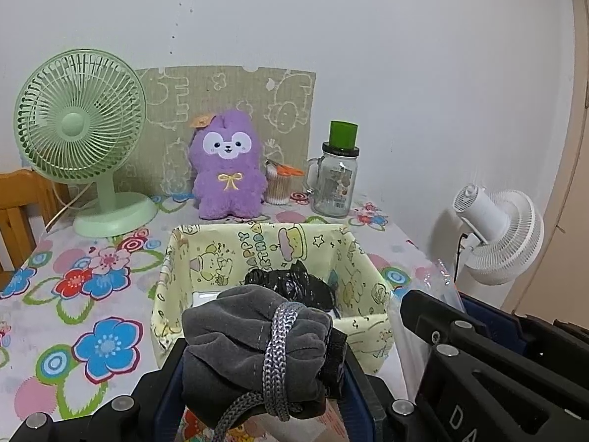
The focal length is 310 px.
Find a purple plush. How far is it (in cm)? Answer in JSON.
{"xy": [225, 152], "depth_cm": 52.9}
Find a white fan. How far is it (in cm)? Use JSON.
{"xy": [503, 243], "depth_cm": 60.5}
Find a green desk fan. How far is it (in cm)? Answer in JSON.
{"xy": [79, 109], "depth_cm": 32.6}
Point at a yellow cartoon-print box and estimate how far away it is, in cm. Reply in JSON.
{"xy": [206, 257], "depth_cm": 33.7}
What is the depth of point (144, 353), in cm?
29.7
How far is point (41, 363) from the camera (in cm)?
26.3
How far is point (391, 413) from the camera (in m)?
0.068
